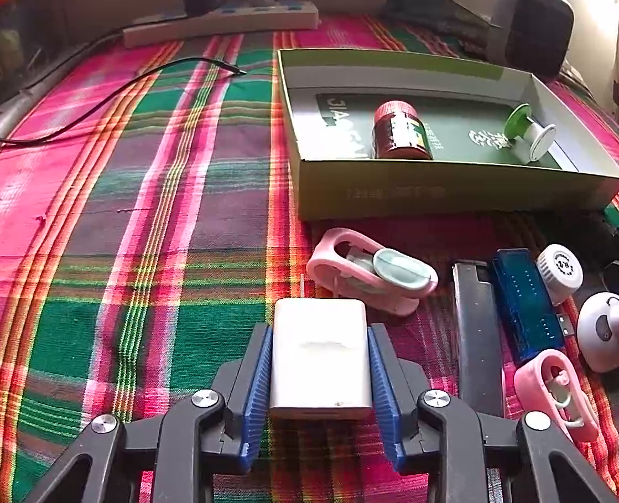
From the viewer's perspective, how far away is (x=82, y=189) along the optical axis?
178 millimetres

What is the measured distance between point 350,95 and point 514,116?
4.99 inches

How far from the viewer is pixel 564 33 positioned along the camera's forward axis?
0.274 metres

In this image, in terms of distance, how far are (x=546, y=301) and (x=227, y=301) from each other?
0.142 metres

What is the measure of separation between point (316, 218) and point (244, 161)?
0.212 ft

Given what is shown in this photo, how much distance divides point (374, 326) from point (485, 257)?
85mm

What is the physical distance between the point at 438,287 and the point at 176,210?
13.5cm

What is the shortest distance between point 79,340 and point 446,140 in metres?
0.248

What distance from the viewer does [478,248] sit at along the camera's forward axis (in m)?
0.162

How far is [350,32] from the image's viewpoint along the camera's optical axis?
37.2cm

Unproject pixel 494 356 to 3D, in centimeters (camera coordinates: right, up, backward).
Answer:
(7.3, -4.2, -11.7)

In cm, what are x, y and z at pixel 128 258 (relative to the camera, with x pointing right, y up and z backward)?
(-8.8, -0.3, -14.9)

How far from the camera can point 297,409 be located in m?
0.097

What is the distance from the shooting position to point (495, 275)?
0.458ft

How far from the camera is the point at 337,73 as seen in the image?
0.241 meters

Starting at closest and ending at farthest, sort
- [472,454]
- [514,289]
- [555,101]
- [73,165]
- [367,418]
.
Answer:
[472,454] < [367,418] < [514,289] < [73,165] < [555,101]

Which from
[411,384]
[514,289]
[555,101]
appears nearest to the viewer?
[411,384]

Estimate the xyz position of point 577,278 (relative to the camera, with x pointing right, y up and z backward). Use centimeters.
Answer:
(13.2, -1.4, -13.0)

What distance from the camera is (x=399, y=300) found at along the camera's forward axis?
0.440 ft

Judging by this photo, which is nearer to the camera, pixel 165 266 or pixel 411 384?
pixel 411 384

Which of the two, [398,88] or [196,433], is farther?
[398,88]

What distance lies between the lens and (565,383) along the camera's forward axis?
10.1 cm

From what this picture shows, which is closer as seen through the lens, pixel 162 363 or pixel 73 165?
pixel 162 363
